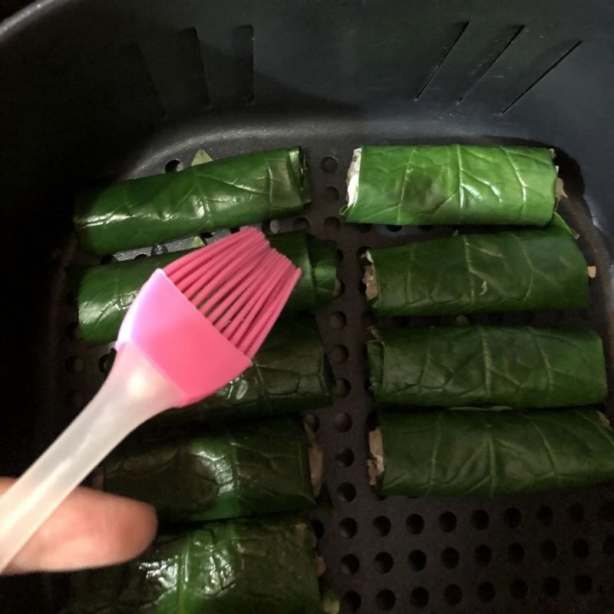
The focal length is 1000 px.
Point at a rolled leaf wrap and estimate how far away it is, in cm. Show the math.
Position in the image: (130, 275)
Edges: (77, 301), (335, 262)
Size in pixels = √((335 − 77)² + (301 − 262)²) = 261 px
Real size ≈ 9.1 cm
Distance from the camera = focal length × real size ÷ size in pixels = 1000 × 9.1 ÷ 261 = 34.9 cm
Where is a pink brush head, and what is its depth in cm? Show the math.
Position in the image: (209, 312)
Edges: (153, 363), (277, 252)
Size in pixels = √((277 − 153)² + (363 − 252)²) = 166 px
Real size ≈ 4.8 cm
Distance from the camera = focal length × real size ÷ size in pixels = 1000 × 4.8 ÷ 166 = 28.9 cm
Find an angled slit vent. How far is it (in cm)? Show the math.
Position in the image: (543, 75)
Edges: (501, 113), (581, 41)
Size in pixels = √((581 − 501)² + (113 − 41)²) = 108 px
Real size ≈ 3.7 cm
Distance from the camera = focal length × real size ÷ size in pixels = 1000 × 3.7 ÷ 108 = 34.3 cm
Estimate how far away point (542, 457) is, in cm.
34.8
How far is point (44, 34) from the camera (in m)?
0.304
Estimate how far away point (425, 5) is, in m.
0.328
